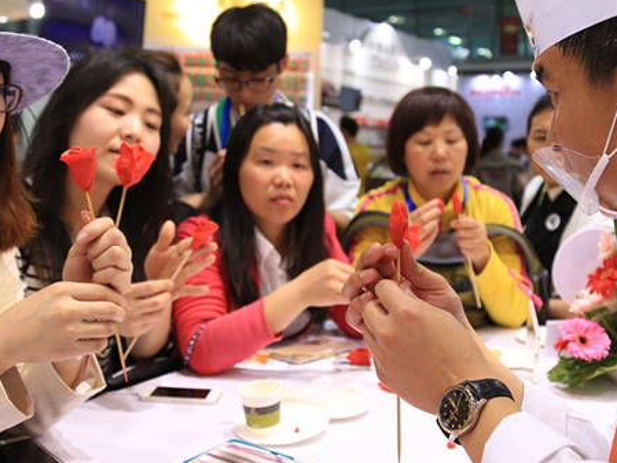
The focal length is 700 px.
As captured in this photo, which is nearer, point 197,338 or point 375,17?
point 197,338

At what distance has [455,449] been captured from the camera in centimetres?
171

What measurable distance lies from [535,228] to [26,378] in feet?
10.4

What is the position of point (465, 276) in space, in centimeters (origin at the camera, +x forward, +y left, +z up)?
(298, -67, -19)

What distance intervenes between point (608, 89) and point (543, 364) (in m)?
1.56

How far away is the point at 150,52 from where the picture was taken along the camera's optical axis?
8.83 feet

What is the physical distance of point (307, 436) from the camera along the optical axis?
175 cm

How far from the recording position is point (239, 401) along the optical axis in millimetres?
2086

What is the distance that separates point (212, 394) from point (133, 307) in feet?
1.24

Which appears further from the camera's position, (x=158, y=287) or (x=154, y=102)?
(x=154, y=102)

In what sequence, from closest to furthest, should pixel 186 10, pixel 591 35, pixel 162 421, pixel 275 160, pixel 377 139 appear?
1. pixel 591 35
2. pixel 162 421
3. pixel 275 160
4. pixel 186 10
5. pixel 377 139

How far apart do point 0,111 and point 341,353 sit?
146 centimetres

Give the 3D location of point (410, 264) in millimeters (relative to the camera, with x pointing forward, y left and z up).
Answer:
(1495, -217, -70)

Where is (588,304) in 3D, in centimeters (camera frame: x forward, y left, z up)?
(218, -87, -23)

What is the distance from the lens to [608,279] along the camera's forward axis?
2168 millimetres

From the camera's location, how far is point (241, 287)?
9.19ft

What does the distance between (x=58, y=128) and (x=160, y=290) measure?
85cm

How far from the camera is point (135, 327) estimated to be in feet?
6.56

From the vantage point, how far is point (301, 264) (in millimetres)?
2916

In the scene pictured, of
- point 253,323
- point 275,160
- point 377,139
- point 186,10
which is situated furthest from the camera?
point 377,139

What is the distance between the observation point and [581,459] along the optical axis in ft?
3.29

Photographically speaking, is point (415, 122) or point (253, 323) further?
point (415, 122)

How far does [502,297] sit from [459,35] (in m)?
14.2
